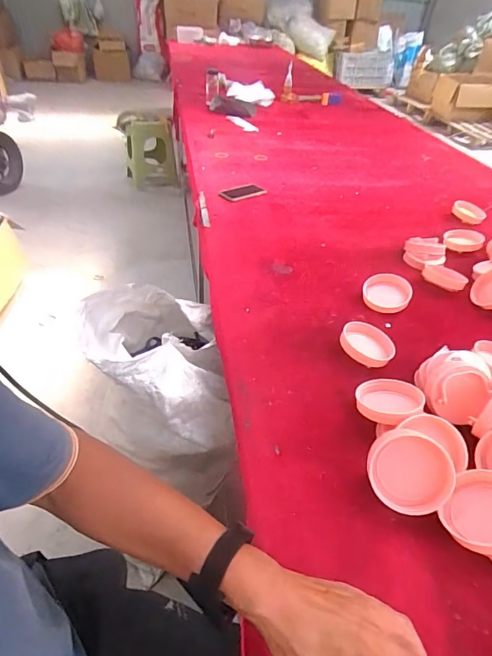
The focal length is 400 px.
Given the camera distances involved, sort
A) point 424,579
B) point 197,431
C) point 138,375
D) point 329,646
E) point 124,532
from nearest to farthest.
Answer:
point 329,646 → point 124,532 → point 424,579 → point 138,375 → point 197,431

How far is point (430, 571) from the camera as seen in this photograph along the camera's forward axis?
440 mm

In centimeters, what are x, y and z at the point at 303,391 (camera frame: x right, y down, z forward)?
(9.0, 9.9, 62.0)

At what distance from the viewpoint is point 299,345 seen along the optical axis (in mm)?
702

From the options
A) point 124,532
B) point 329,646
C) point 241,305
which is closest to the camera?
point 329,646

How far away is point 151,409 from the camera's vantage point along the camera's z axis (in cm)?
66.5

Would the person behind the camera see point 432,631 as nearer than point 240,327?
Yes

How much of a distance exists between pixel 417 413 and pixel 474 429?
0.329 feet

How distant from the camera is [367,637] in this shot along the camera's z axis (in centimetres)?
32.4

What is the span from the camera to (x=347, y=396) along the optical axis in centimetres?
61.7

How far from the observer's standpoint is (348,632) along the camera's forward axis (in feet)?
1.067

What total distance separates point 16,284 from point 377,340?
1592 mm

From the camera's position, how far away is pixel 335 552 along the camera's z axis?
46.2cm

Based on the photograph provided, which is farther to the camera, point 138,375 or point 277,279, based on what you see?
point 277,279

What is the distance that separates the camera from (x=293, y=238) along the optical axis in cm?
95.8

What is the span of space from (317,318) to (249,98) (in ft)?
6.497

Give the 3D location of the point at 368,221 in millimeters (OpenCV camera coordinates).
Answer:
(340, -294, 1097)

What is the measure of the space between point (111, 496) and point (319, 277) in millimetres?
621

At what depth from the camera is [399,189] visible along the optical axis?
127.8 centimetres

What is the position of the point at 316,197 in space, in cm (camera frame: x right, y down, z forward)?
(20.7, -38.4, 116.7)

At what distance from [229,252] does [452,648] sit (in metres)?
0.797

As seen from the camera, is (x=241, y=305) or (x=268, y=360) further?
(x=241, y=305)

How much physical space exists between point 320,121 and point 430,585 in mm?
1909
